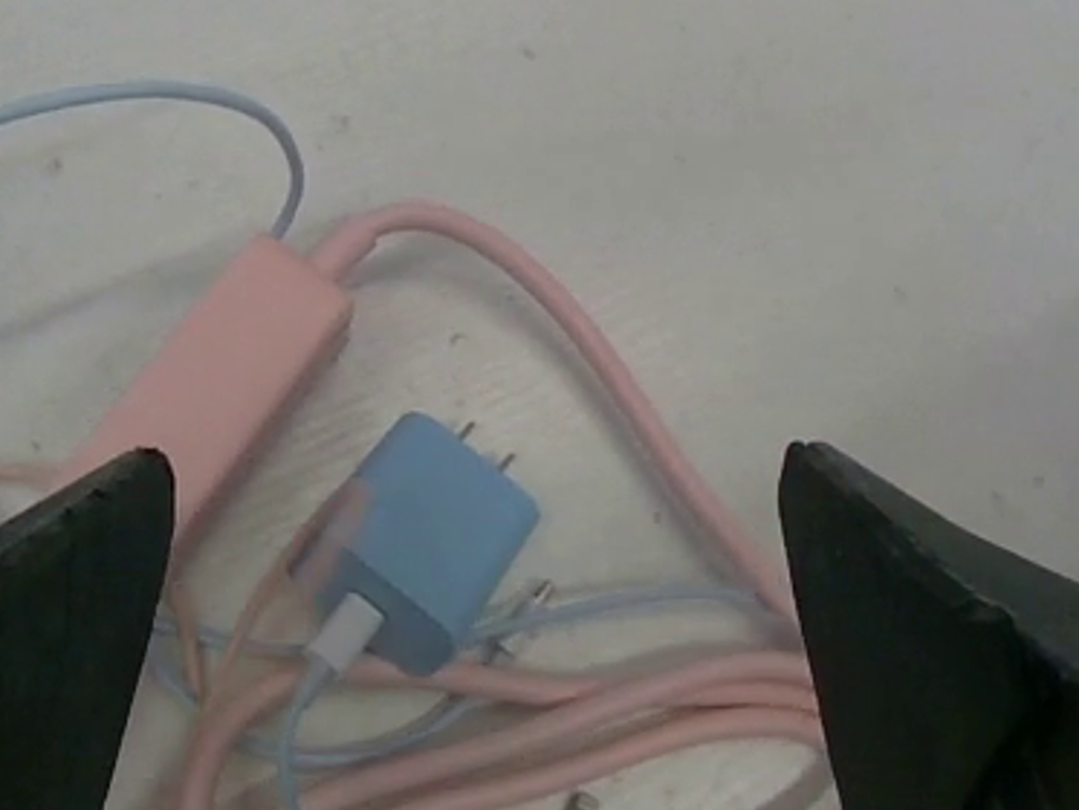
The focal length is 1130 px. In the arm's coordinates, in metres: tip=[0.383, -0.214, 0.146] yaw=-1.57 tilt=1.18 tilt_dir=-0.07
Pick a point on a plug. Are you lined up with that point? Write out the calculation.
Plug: pixel (429, 527)
Going straight down, the gripper lands at: (410, 542)
Gap right in the picture ≈ 0.004 m
Gap up in the picture ≈ 0.003 m
Picture right, in the arm's axes = (cos(yaw), sin(yaw)) = (cos(-1.57), sin(-1.57)) = (0.001, -1.000)
Picture up, in the arm's axes = (-sin(yaw), cos(yaw)) = (1.000, 0.001)
Move = gap right * picture right + gap up * picture up = 0.004 * (0.001, -1.000) + 0.003 * (1.000, 0.001) = (0.003, -0.004) m
Goal = tip + move = (0.383, -0.214) + (0.003, -0.004) = (0.386, -0.218) m
Length of the move = sqrt(0.003^2 + (-0.004)^2) = 0.005 m
Lined up (within 0.02 m)? 0.005 < 0.02, so yes
